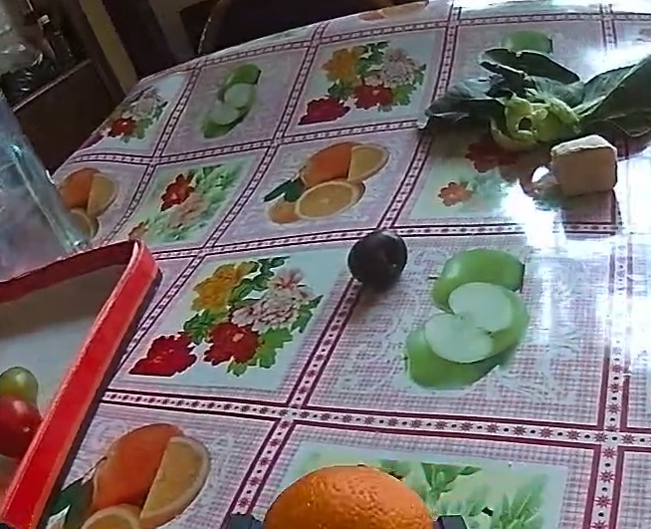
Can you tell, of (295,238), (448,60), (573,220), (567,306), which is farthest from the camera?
(448,60)

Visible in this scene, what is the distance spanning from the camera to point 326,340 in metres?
0.271

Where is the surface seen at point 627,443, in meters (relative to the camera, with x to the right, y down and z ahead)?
(0.099, 0.055, 0.175)

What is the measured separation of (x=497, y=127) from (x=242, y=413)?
0.741ft

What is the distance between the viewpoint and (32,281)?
0.399 meters

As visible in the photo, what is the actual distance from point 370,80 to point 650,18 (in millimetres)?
226

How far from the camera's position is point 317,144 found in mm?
443

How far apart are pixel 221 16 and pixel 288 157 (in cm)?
163.6

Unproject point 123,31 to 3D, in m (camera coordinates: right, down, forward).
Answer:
(-0.632, -0.761, 1.784)

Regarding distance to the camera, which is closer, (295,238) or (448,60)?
(295,238)

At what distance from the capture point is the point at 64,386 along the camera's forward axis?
263mm

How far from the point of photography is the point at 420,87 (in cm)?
44.1

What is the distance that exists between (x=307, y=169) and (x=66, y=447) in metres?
0.248

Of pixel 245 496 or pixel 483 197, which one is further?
pixel 483 197

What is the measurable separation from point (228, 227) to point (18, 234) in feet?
0.540

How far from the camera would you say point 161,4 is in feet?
6.151

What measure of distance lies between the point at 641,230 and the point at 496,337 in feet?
0.312

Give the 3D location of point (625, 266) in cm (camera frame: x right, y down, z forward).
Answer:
(13.0, -0.3, 24.4)

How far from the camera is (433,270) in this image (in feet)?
0.944

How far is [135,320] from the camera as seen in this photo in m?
0.350

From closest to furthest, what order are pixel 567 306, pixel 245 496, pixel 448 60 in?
pixel 245 496 → pixel 567 306 → pixel 448 60

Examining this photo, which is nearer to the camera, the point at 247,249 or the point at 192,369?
the point at 192,369

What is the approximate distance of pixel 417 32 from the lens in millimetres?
479
